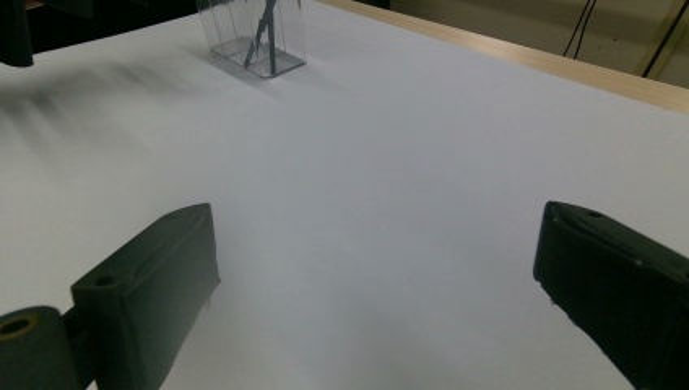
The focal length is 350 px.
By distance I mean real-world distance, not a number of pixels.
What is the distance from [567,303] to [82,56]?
0.56m

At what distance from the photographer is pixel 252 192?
0.812 feet

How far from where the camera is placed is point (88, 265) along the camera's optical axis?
0.21 metres

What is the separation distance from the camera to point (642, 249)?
0.07 meters

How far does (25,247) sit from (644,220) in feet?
1.27

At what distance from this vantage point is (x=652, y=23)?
1.09m

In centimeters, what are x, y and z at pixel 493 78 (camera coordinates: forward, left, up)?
(35.0, -14.9, 11.7)

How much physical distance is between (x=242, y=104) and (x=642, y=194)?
1.058 feet

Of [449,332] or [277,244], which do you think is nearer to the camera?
[449,332]

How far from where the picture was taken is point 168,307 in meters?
0.07

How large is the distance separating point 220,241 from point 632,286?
20.1cm

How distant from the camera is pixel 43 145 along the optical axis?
30.1 centimetres

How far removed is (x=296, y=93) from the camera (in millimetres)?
345

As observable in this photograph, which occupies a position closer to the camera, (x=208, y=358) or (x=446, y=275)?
(x=208, y=358)

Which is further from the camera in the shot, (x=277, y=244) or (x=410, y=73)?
(x=410, y=73)

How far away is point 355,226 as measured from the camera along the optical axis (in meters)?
0.22

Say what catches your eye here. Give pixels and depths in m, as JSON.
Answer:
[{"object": "holder", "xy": [252, 38], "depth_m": 0.351}]

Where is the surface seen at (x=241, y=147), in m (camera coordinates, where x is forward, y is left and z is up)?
(0.287, 0.083, 0.040)
